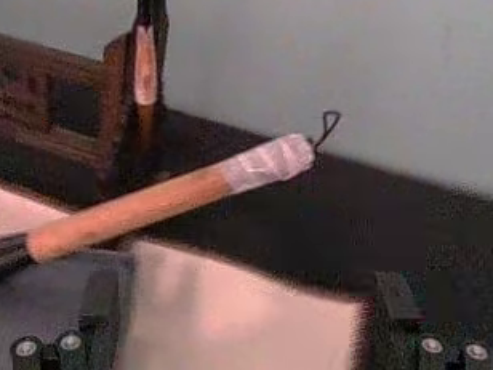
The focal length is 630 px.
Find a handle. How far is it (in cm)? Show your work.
Pixel: (279, 159)
Opposite edges: (28, 245), (311, 149)
Apparent size = √((311 − 28)² + (245 − 149)²) = 299 px
Actual size ≈ 11.4 cm
Depth = focal length × actual size / apparent size = 630 × 11.4 / 299 = 24.0 cm
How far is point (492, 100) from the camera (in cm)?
42.0
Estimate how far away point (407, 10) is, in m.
0.41
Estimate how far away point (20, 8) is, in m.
0.51
